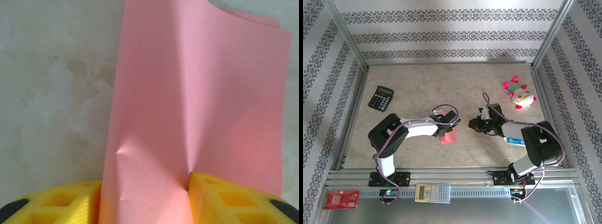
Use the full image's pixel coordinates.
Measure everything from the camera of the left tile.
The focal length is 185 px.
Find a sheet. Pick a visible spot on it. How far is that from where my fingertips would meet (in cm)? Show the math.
Where the fingertips would meet: at (147, 180), depth ≈ 9.4 cm
Sheet: at (196, 93), depth ≈ 9.2 cm
Forward = object depth - fingertip depth = 9.2 - 9.4 = -0.2 cm
Right of the fingertips ≈ 2.4 cm
Down from the fingertips ≈ -4.4 cm
Distance = sqrt(forward^2 + right^2 + down^2) = sqrt((-0.2)^2 + 2.4^2 + (-4.4)^2) = 5.0 cm
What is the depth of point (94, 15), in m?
0.090
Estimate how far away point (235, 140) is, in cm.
9.4
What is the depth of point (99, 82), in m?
0.089
